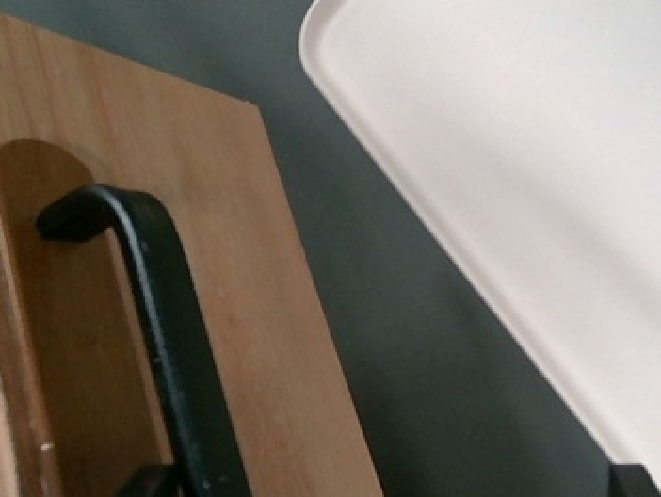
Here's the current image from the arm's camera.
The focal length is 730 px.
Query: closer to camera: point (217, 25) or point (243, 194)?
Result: Point (243, 194) is the nearer one.
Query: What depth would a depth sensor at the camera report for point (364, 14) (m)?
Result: It's 0.45 m away.
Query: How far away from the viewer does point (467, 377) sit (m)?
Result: It's roughly 0.40 m from the lens.
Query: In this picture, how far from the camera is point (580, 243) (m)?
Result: Around 0.36 m.
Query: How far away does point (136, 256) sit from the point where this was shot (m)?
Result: Approximately 0.17 m.
